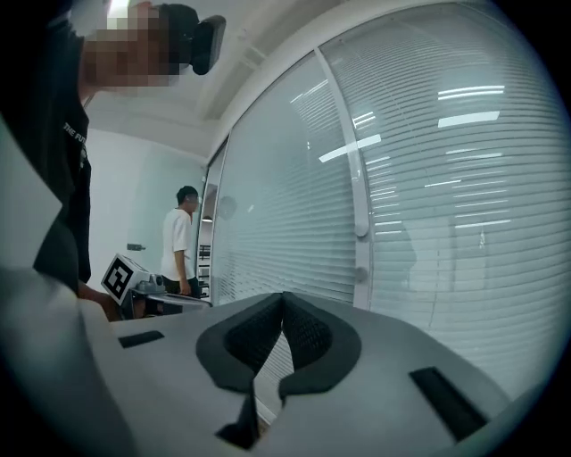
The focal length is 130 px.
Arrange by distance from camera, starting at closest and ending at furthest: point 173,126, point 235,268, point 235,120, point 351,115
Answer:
point 351,115 → point 235,268 → point 235,120 → point 173,126

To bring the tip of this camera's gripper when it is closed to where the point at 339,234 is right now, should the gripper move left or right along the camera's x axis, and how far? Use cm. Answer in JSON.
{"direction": "right", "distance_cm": 15.6}

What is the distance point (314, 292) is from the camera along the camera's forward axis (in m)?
0.372

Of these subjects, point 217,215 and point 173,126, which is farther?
point 173,126

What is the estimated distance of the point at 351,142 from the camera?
0.328 meters

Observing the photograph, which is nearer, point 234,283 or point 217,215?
point 234,283

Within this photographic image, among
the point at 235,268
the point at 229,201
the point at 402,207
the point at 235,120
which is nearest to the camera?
the point at 402,207

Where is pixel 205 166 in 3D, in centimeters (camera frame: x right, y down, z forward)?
(-126.0, -96.8, 190.3)

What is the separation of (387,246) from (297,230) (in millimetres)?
270

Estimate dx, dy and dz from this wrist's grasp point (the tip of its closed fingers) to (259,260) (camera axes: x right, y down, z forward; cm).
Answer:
(-10.1, 9.8, 47.4)

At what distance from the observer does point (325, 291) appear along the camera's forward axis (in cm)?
34.9

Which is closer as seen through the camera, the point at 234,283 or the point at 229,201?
the point at 234,283

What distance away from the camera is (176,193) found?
1585mm

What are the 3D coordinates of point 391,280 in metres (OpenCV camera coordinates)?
(0.233, 0.118, 0.234)

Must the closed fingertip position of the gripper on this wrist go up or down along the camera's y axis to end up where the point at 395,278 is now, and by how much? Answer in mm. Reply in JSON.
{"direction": "down", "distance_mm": 60}

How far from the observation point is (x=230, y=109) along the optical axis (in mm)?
1615

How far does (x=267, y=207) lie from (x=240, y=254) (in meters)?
0.311

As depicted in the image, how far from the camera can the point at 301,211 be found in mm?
446

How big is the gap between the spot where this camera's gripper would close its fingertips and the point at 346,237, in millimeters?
279

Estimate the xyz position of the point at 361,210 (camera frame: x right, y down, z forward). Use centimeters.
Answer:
(18.9, -3.9, 29.8)

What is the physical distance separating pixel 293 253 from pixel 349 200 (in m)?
0.242

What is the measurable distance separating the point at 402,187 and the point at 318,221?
235 mm

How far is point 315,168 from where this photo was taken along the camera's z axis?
422 millimetres

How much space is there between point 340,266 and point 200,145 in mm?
2740

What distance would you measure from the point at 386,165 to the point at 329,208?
18.7 cm

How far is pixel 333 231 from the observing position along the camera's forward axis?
0.358 metres

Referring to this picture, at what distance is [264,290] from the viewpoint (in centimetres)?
53.1
